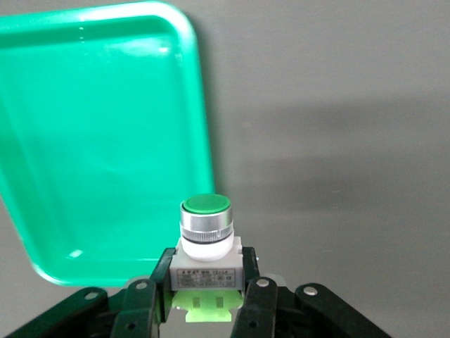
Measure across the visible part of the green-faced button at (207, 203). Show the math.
Real span ≈ 2.4 cm
Opposite edges: (183, 205), (230, 202)
Span in the image = √((230 - 183)² + (205 - 202)²) = 47 px
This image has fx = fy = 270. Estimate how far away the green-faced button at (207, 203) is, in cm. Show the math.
Depth = focal length × real span / span in the image = 270 × 2.4 / 47 = 13.8 cm
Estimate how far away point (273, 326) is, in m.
0.086
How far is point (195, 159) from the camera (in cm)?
29.1
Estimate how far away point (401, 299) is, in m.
0.374
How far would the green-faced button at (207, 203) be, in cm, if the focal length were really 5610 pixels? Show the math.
Depth = focal length × real span / span in the image = 5610 × 2.4 / 47 = 286.5 cm
